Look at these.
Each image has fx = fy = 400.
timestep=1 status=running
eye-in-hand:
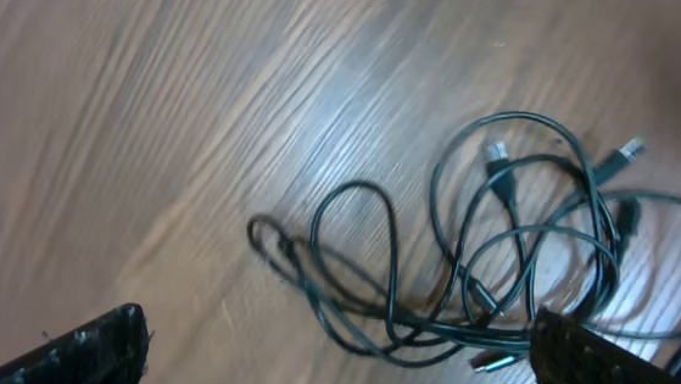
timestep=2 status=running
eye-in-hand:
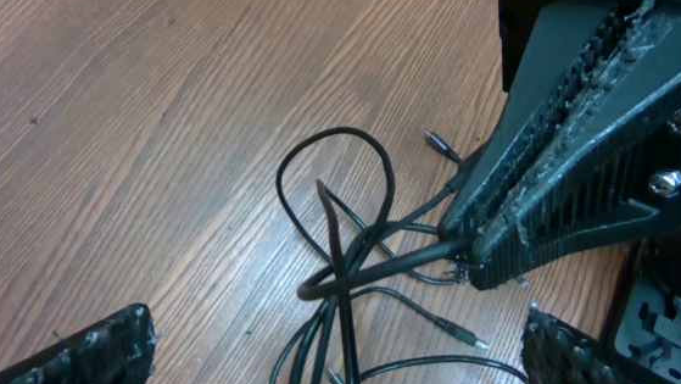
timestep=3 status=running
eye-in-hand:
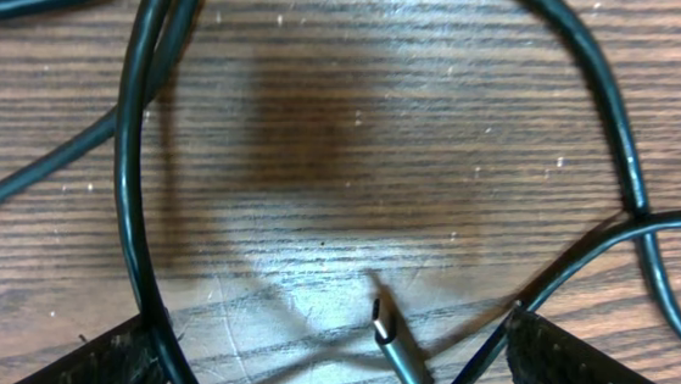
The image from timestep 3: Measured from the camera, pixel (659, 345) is 12.6 cm away.
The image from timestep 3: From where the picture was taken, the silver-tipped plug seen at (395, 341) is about 11.5 cm away.
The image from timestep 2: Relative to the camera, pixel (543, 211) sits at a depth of 9.6 cm.
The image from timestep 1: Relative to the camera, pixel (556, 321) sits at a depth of 8.6 cm.
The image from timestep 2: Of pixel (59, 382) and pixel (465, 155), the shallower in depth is pixel (59, 382).
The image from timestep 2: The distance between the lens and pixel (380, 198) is 39.7 cm.
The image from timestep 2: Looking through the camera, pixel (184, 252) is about 37.6 cm away.
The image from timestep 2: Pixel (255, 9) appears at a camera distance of 46.5 cm.
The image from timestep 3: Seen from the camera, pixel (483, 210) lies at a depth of 10.8 cm.
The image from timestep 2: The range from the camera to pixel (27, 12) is 45.6 cm.
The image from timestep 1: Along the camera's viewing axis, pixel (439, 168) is 29.5 cm out.
